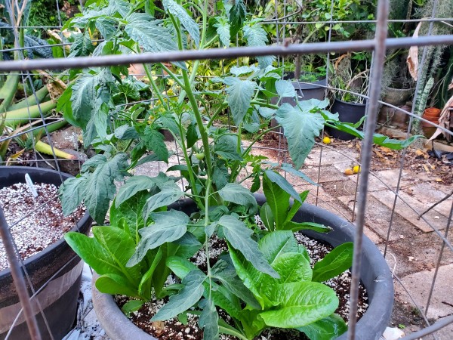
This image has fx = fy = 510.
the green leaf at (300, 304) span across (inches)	3
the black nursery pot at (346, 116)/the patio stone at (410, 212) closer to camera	patio stone
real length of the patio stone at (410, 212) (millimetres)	287
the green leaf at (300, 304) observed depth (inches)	37
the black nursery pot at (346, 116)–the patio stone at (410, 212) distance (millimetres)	839
